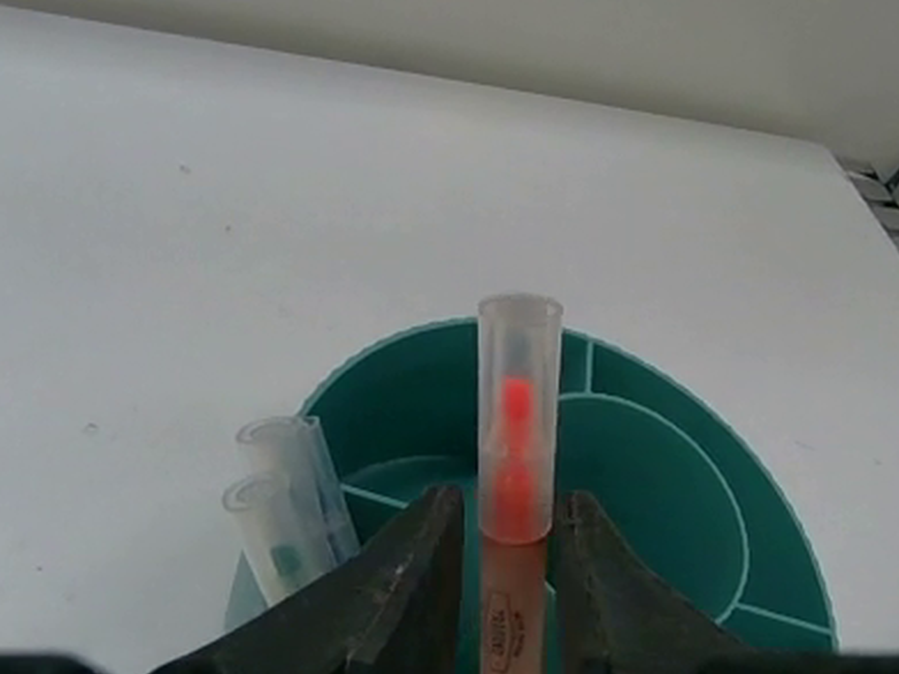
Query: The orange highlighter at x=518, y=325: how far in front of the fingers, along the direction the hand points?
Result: Counting only the direction the gripper points, the orange highlighter at x=518, y=325 is ahead of the jaw tips by 1.1 centimetres.
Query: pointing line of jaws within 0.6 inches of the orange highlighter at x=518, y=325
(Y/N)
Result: N
